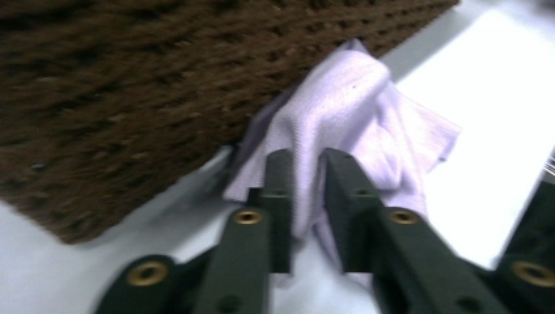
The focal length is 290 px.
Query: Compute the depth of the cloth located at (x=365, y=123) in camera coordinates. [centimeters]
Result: 13.9
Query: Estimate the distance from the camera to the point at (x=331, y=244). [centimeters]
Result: 13.2
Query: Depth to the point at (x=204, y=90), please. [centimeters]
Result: 11.4
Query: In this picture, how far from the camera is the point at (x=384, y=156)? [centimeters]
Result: 13.6
